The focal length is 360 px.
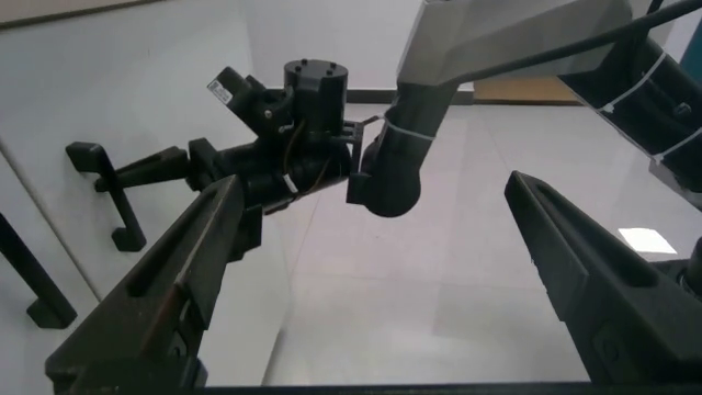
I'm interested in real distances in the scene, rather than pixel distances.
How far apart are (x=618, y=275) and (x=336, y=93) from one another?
25.1 centimetres

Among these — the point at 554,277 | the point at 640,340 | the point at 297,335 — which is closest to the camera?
the point at 640,340

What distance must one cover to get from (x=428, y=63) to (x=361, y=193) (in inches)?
4.98

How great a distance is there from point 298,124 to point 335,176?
64 mm

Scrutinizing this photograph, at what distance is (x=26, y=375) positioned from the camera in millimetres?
263

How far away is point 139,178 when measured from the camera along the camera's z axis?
29.5cm

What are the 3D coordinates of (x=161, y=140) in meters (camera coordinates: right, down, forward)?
(-0.211, -0.069, 0.399)

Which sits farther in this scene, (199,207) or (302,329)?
(302,329)

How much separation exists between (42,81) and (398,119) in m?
0.27

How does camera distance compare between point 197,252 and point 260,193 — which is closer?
point 197,252

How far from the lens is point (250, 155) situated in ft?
0.99

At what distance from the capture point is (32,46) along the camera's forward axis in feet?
0.82

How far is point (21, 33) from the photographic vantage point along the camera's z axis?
242 millimetres

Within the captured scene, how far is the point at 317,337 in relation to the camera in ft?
2.96

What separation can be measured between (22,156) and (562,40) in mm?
384

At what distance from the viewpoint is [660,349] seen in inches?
2.58

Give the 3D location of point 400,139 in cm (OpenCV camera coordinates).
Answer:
(4.2, -5.3, 30.4)

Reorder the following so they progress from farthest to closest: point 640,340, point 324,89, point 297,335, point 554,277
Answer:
point 297,335 → point 324,89 → point 554,277 → point 640,340

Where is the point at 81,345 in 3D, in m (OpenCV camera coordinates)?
(-0.051, 0.027, 0.067)

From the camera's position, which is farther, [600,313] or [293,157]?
[293,157]

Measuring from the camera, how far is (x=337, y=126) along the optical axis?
1.028ft

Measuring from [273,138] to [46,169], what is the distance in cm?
17.0

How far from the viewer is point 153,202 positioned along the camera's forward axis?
0.39 meters
